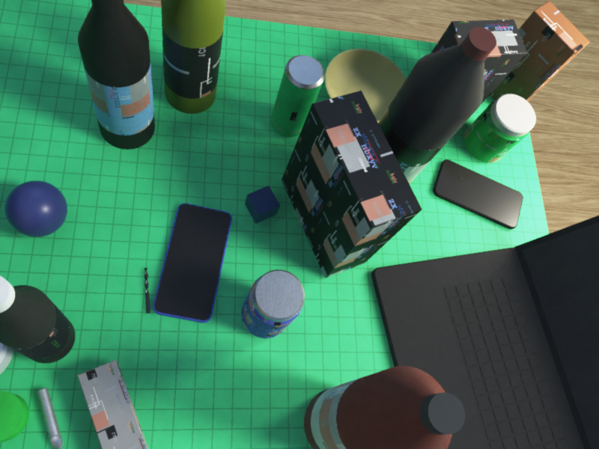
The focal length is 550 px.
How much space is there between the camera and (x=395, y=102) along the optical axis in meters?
0.674

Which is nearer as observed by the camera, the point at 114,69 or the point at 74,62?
the point at 114,69

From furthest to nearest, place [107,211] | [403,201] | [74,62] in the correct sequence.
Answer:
1. [74,62]
2. [107,211]
3. [403,201]

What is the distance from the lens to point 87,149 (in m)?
0.764

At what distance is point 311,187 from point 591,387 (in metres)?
0.462

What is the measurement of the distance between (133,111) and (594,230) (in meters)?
0.630

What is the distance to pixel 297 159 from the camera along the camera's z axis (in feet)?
2.363

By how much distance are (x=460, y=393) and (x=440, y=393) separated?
1.133 ft

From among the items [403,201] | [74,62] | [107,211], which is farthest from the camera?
[74,62]

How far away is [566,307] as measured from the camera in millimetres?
772

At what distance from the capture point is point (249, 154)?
812mm

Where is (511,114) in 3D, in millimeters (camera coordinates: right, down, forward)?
(312, -162, 813)

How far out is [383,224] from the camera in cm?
59.0

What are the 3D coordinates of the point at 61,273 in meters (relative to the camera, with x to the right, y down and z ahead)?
(-0.301, 0.062, 0.698)

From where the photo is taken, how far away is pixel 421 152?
2.276ft

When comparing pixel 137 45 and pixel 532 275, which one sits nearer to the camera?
pixel 137 45

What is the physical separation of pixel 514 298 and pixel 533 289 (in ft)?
0.109

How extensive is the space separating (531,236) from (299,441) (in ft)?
1.558

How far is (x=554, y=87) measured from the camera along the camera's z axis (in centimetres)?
208.3

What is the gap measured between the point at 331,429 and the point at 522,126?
0.519 m

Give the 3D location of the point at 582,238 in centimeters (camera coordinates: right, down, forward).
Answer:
(39.1, 1.9, 76.3)

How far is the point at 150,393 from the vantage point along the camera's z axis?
66.9cm
